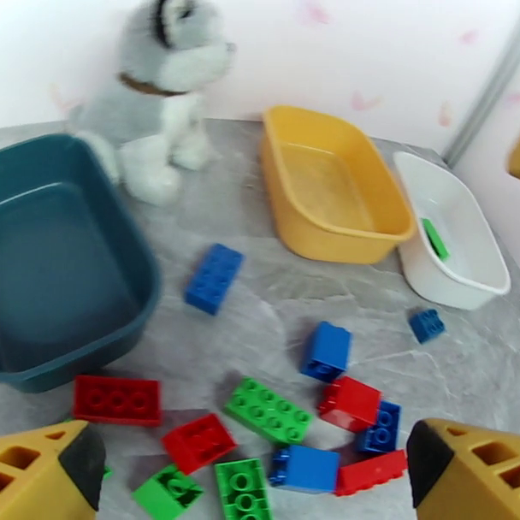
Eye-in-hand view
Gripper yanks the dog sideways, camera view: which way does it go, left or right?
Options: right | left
right
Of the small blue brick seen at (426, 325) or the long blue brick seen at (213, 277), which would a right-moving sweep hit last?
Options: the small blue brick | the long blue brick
the small blue brick
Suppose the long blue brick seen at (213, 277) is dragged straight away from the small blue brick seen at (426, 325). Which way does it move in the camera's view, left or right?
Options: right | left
left
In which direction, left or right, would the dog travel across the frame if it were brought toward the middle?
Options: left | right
right
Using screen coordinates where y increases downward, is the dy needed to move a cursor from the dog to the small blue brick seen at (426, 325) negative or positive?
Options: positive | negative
positive
